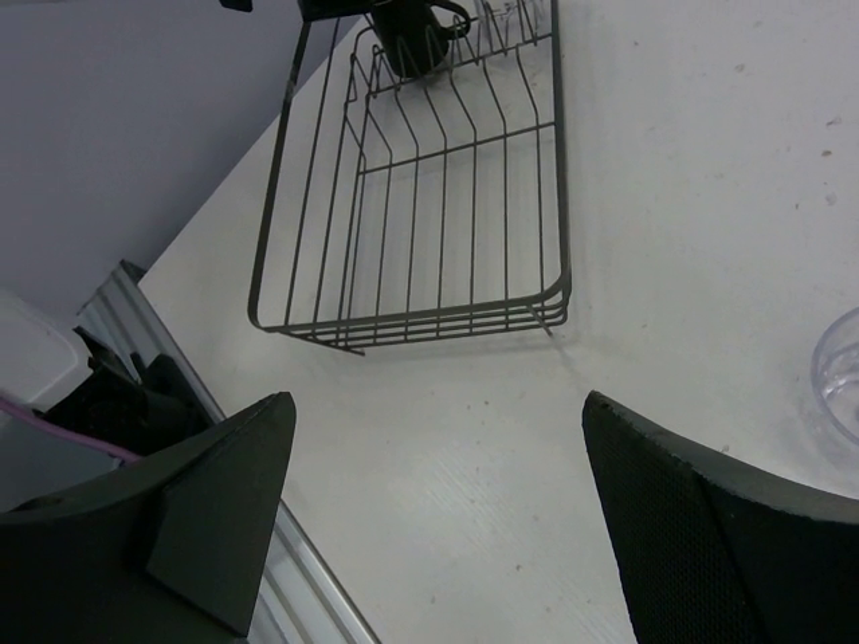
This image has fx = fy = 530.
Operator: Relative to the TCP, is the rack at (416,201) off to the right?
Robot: no
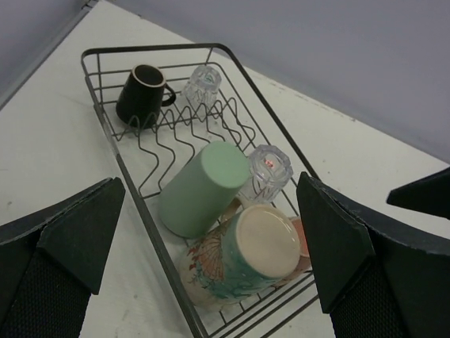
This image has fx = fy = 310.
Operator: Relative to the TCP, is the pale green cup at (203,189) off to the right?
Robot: no
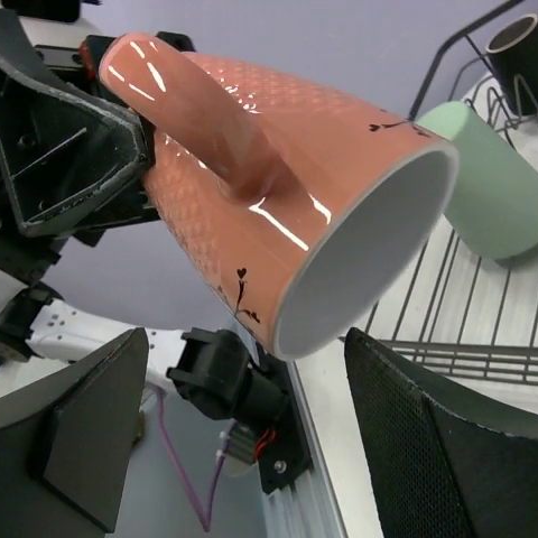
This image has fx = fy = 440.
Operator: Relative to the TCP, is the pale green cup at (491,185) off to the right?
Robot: yes
